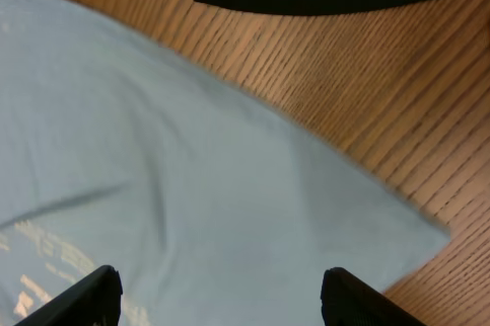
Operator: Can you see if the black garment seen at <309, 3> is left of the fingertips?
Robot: No.
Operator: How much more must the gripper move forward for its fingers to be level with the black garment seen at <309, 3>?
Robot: ~16.3 cm.
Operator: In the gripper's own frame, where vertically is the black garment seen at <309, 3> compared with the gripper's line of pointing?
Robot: Up by 7.8 cm.
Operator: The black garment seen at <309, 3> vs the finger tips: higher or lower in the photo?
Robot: Higher.
